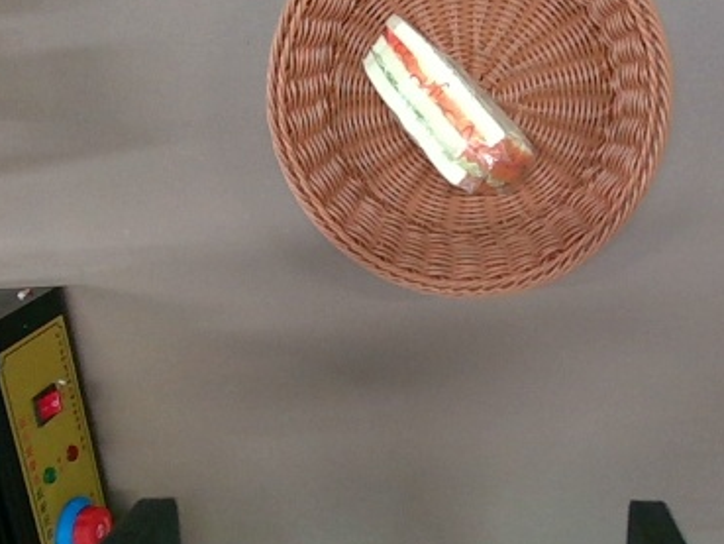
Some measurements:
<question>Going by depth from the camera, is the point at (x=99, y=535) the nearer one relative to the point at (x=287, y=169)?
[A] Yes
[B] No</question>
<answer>B</answer>
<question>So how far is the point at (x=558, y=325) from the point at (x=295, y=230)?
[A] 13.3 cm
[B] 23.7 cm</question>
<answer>B</answer>
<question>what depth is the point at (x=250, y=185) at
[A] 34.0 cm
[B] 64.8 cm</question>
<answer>B</answer>
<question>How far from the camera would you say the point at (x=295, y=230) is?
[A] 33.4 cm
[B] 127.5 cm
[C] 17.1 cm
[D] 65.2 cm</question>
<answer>D</answer>
